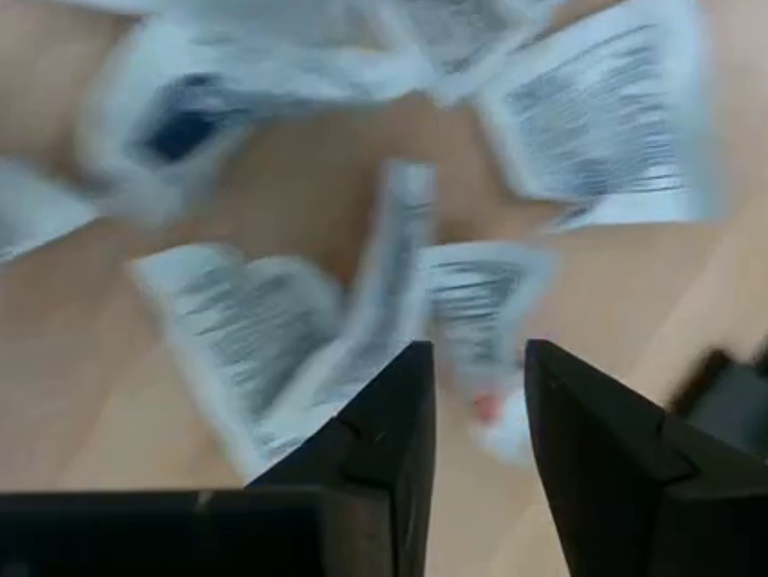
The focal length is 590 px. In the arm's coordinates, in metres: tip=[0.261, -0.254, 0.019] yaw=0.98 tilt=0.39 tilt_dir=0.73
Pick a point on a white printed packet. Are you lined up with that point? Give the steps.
White printed packet: pixel (594, 107)
Where the gripper would land: (441, 319)
Offset right in the image: about 0.029 m
Offset up in the image: about 0.043 m
Image right, in the arm's axes = (cos(yaw), sin(yaw)) = (cos(0.98), sin(0.98)) = (0.557, 0.830)
Image up, in the arm's axes = (-sin(yaw), cos(yaw)) = (-0.830, 0.557)
Move = offset right * image right + offset up * image up = 0.029 * (0.557, 0.830) + 0.043 * (-0.830, 0.557) = (-0.020, 0.048) m
Goal = tip + move = (0.261, -0.254) + (-0.020, 0.048) = (0.241, -0.206) m
Length of the move = sqrt((-0.020)^2 + 0.048^2) = 0.052 m
Lined up (within 0.02 m)? 0.052 >= 0.02, so no
